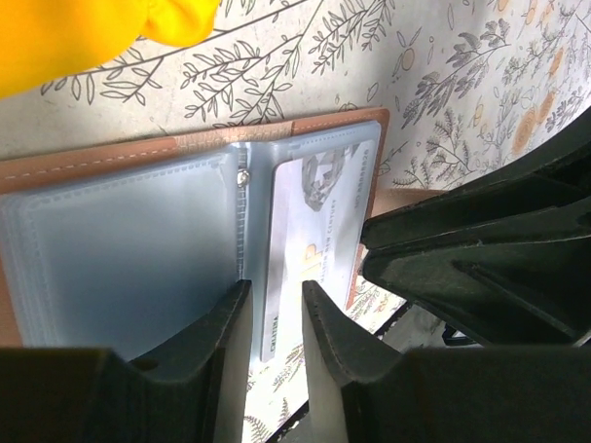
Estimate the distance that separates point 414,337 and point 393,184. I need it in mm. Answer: 163
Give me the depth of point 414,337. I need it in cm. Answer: 32.8
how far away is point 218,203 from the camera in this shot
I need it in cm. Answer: 12.8
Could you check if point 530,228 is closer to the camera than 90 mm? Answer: Nope.
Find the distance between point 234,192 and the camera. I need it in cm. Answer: 13.1
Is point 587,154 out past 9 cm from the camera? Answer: Yep.
